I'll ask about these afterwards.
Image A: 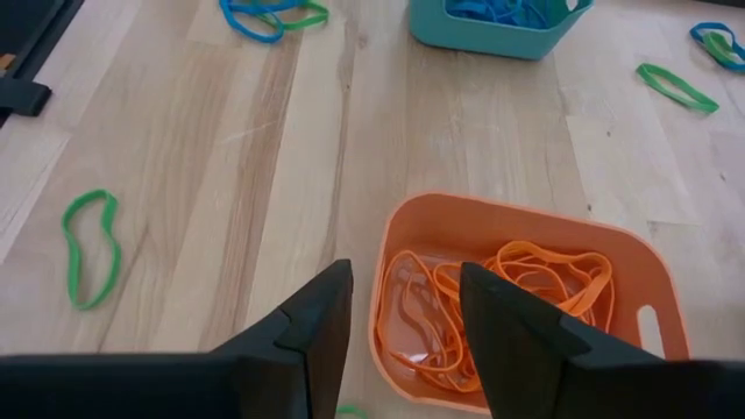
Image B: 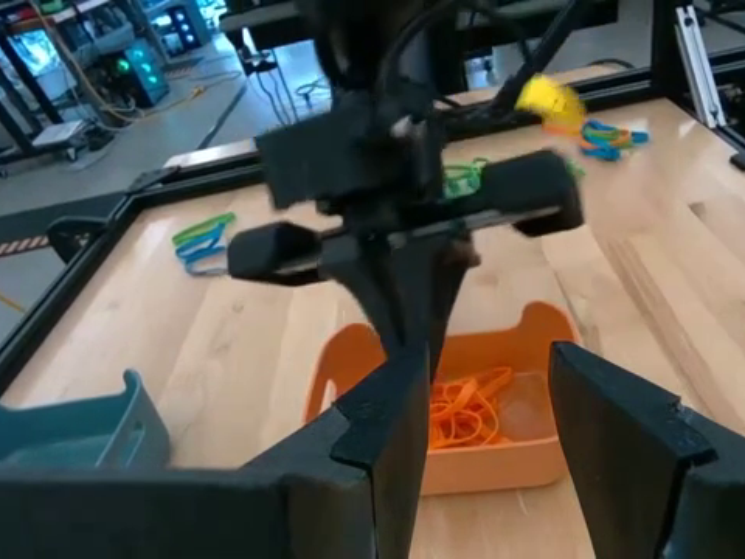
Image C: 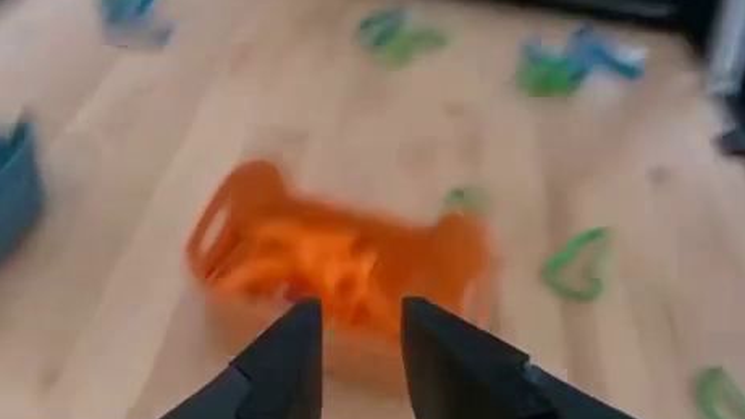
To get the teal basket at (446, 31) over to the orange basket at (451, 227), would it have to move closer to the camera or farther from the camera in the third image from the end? closer
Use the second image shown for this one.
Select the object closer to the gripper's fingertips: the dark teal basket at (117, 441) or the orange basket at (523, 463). the orange basket
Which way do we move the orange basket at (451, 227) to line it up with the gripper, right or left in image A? left
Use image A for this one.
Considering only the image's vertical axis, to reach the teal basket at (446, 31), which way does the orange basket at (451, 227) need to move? up
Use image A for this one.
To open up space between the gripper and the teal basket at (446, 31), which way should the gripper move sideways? left
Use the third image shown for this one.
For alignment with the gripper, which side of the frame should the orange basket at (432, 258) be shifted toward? left
